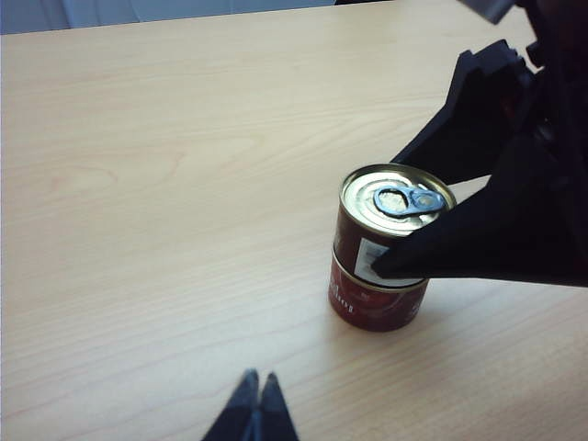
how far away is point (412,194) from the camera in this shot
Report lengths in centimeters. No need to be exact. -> roughly 20 centimeters
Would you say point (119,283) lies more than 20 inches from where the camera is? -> nope
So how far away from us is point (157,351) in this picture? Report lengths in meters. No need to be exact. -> roughly 0.22 meters
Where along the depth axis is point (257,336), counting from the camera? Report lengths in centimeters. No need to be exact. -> roughly 23 centimeters
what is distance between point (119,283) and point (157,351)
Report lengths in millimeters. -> roughly 57 millimeters
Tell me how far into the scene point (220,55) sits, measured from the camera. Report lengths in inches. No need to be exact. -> roughly 21 inches
